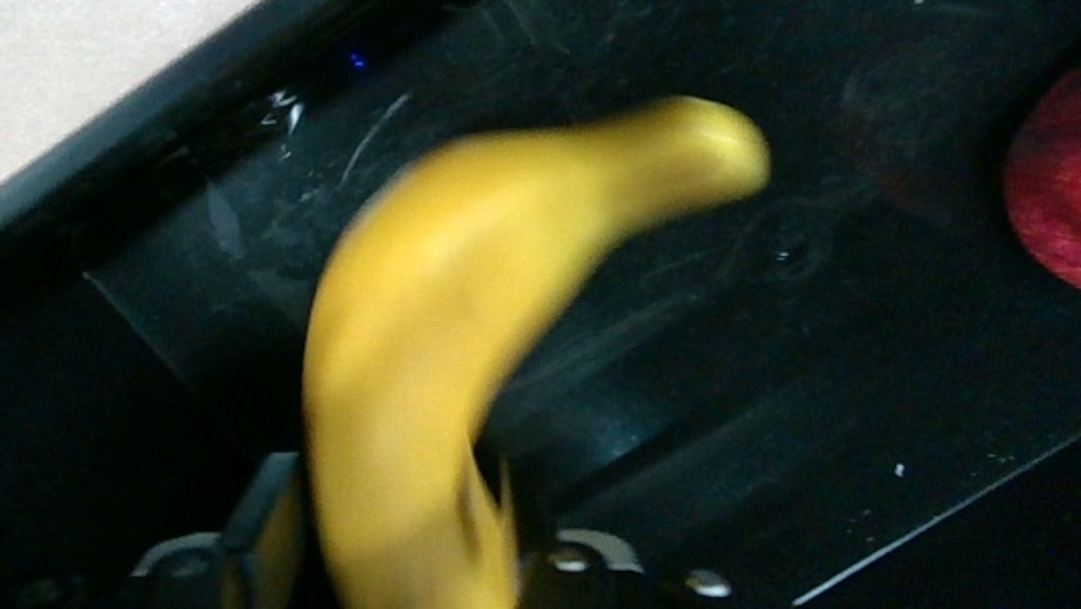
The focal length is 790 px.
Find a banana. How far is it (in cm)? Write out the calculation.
Location: (457, 266)
Opposite edges: (337, 588), (603, 123)
Span in pixels = √((603 - 337)² + (588 - 123)²) = 536 px
Actual span ≈ 9.7 cm
Distance from the camera = focal length × actual span / span in pixels = 790 × 9.7 / 536 = 14.3 cm
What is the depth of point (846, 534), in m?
0.23
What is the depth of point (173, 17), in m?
0.18
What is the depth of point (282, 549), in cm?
14.0
